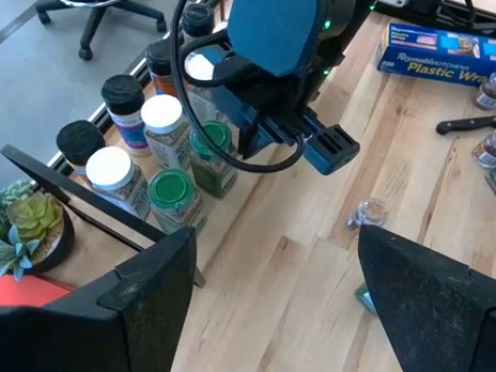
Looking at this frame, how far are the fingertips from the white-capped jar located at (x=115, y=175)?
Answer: About 10.6 in from the white-capped jar located at (x=115, y=175).
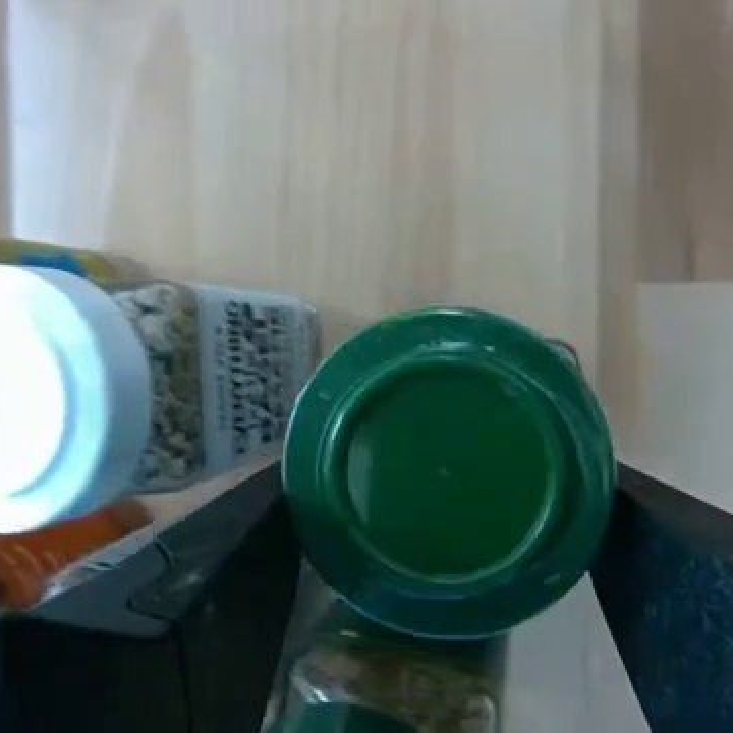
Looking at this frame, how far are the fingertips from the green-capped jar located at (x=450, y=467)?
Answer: About 1.1 in from the green-capped jar located at (x=450, y=467).
